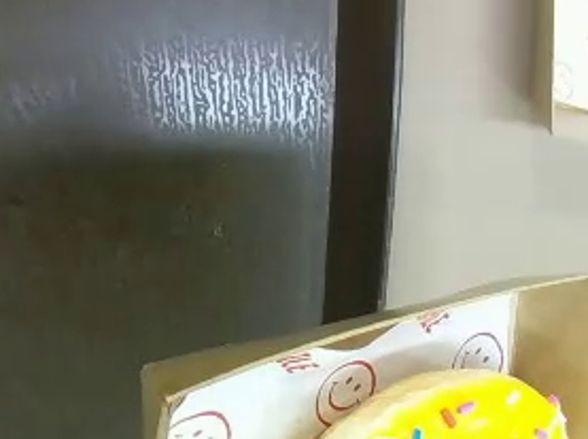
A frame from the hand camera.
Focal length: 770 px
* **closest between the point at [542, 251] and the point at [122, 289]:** The point at [122, 289]
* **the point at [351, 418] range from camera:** 16.2 centimeters
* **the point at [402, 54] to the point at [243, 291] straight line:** 11.9 centimeters
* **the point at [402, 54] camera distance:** 29.8 centimeters
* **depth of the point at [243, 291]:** 32.7 centimeters
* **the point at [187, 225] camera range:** 31.4 centimeters
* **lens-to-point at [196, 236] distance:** 31.6 centimeters
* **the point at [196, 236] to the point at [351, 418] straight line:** 16.7 centimeters
